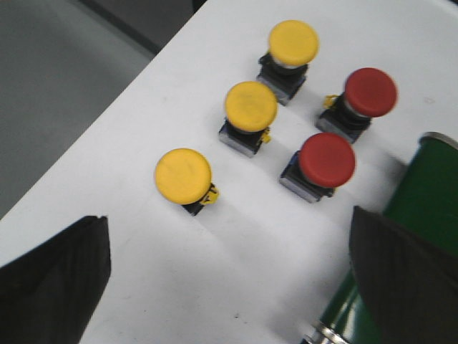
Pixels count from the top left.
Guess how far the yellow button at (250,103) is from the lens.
Around 0.247 m

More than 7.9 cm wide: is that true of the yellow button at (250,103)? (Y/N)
N

